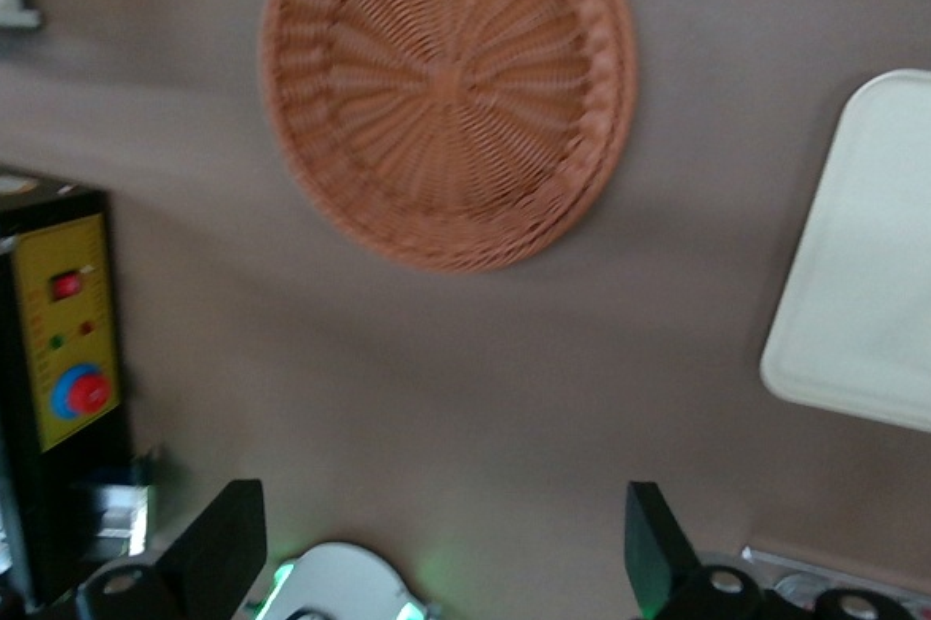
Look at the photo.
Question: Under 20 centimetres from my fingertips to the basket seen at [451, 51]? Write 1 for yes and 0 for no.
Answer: 0

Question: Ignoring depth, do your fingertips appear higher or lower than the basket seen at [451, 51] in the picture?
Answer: lower

